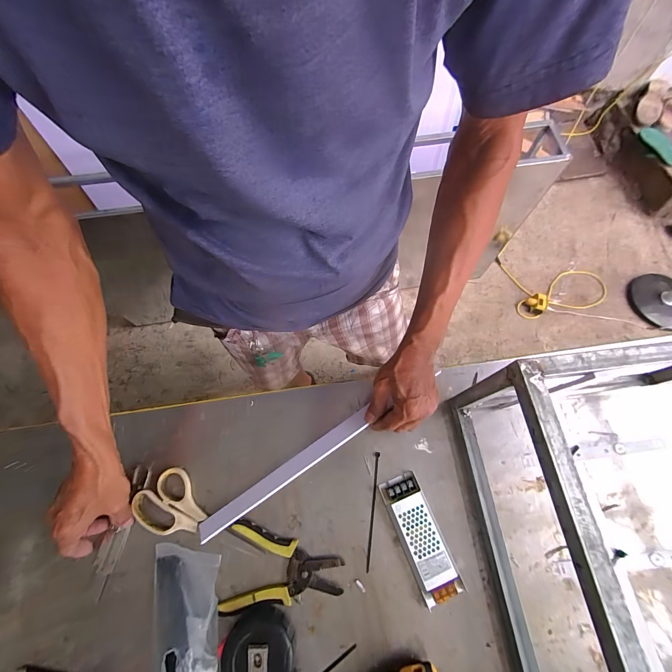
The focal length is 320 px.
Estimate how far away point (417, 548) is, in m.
0.402
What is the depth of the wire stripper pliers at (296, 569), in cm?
40.4
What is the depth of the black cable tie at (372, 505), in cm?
43.6
